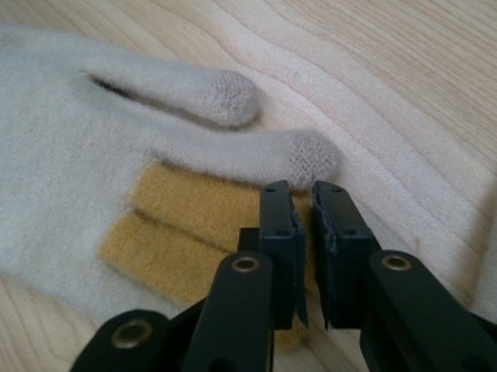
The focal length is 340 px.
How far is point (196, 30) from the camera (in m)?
0.142
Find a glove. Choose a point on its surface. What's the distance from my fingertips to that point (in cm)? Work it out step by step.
Where the fingertips would meet: pixel (299, 205), depth ≈ 11.2 cm
Glove: pixel (73, 112), depth ≈ 11.3 cm
Forward = object depth - fingertip depth = 11.3 - 11.2 = 0.1 cm
Right of the fingertips ≈ -7.6 cm
Down from the fingertips ≈ -3.1 cm
Total distance = √(forward² + right² + down²) = √(0.1² + (-7.6)² + (-3.1)²) = 8.2 cm
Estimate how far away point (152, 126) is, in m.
0.118
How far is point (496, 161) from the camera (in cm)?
11.4
